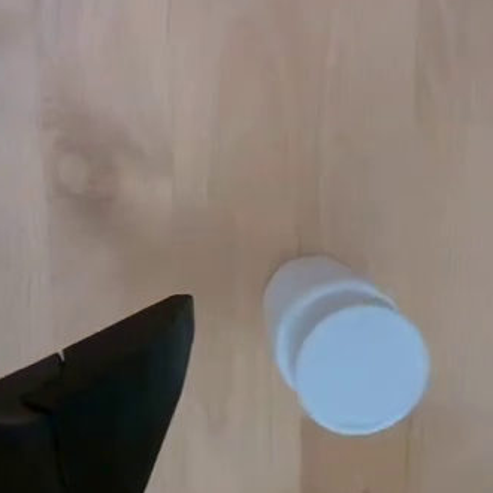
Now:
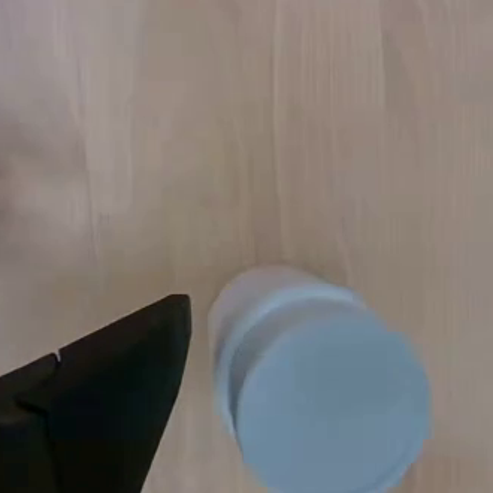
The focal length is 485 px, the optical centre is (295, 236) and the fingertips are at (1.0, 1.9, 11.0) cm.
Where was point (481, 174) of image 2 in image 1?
[489, 181]
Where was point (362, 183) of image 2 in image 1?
[388, 187]
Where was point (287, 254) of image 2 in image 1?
[325, 245]
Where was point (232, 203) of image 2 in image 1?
[283, 203]
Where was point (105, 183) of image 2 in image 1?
[186, 179]
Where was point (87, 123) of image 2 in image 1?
[175, 132]
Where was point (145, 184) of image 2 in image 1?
[217, 184]
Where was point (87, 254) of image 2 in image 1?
[171, 235]
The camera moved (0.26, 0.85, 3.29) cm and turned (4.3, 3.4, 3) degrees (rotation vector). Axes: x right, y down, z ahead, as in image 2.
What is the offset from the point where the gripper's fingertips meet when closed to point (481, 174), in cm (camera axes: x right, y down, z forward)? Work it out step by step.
Match in image 1: (489, 181)
Lens distortion: small
Without the rotation = (489, 181) rotated by (-4.3, -3.4, -3) degrees = (453, 209)
Shift in y = 209 - 174 = 35 px
Pixels from centre = 209 - 236 = -27 px
Depth = (focal length * move down - pixels from centre * move ahead) / shift = (485 * 0.85 - (-27) * 3.29) / 35 = (412.25 - (-88.83)) / 35 = 501.08 / 35 = 14.3 cm
Right of the camera = (x - centre x) * depth / focal length = (481 - 295) * 14.3 / 485 = 5.5 cm
Down from the camera = (y - centre y) * depth / focal length = (174 - 236) * 14.3 / 485 = -1.8 cm
Offset = (right, down, depth) - fingertips = (5.5, -1.8, 14.3) - (1.0, 1.9, 11.0) = (4.5, -3.7, 3.3) cm
Would the fingertips close on that exact spot? no
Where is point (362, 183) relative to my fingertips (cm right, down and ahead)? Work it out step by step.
Match in image 1: (388, 187)
Lens distortion: small
Without the rotation = (388, 187) rotated by (-4.3, -3.4, -3) degrees = (356, 220)
Shift in y = 220 - 183 = 37 px
Pixels from centre = 220 - 236 = -16 px
Depth = (focal length * move down - pixels from centre * move ahead) / shift = (485 * 0.85 - (-16) * 3.29) / 37 = (412.25 - (-52.64)) / 37 = 464.89 / 37 = 12.6 cm
Right of the camera = (x - centre x) * depth / focal length = (362 - 295) * 12.6 / 485 = 1.7 cm
Down from the camera = (y - centre y) * depth / focal length = (183 - 236) * 12.6 / 485 = -1.4 cm
Offset = (right, down, depth) - fingertips = (1.7, -1.4, 12.6) - (1.0, 1.9, 11.0) = (0.7, -3.3, 1.6) cm
Would the fingertips close on that exact spot? no
